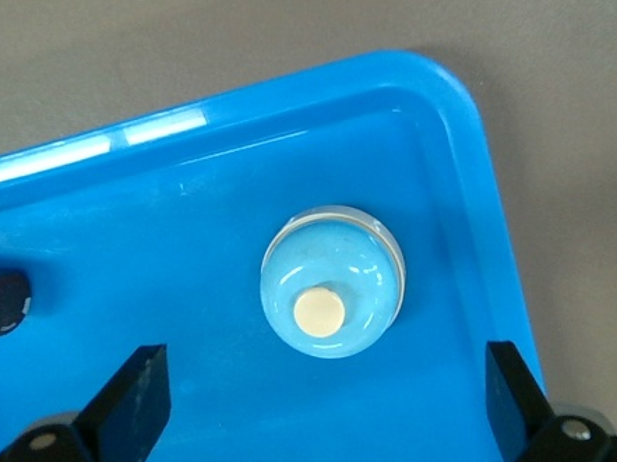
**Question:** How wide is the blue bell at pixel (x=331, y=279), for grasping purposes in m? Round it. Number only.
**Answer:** 0.06

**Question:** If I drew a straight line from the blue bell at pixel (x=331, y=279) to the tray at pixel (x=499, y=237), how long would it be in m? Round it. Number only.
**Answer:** 0.07

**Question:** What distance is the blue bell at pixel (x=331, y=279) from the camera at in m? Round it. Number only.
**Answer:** 0.21

